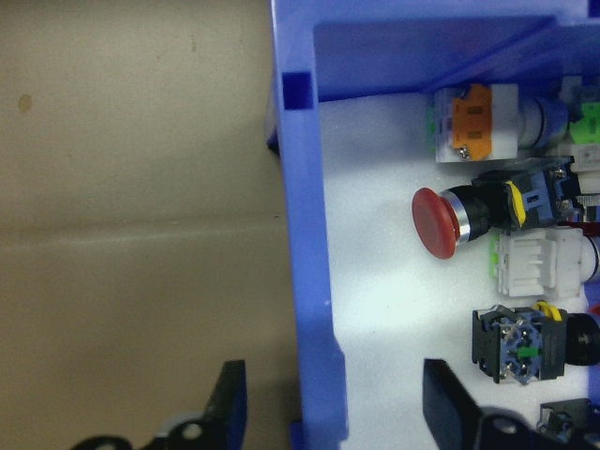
The camera sees the point at (148, 400) at a depth of 27.1 centimetres.
distance from the point at (532, 352) to the point at (148, 400) is roughly 22.7 centimetres
The point at (168, 138) has a depth from the camera of 25.3 centimetres.
The direct distance between the point at (146, 99) and the point at (505, 247) works out to 21.8 centimetres.
The image puts the point at (532, 352) at a depth of 23.2 centimetres.
